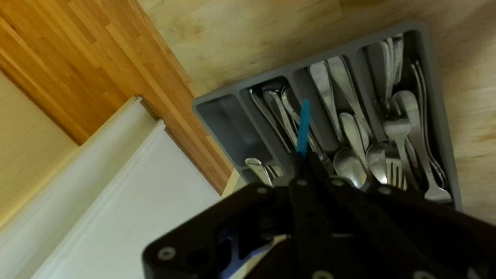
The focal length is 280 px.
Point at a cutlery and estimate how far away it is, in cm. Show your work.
Location: (348, 164)
Opposite edges: (338, 151), (362, 187)
Apparent size = √((362 − 338)² + (187 − 151)²) = 43 px
Real size ≈ 6.2 cm
Depth = focal length × real size ÷ apparent size = 280 × 6.2 ÷ 43 = 40.4 cm
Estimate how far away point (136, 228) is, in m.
1.550
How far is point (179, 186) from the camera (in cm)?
184.4
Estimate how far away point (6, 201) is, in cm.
183.8
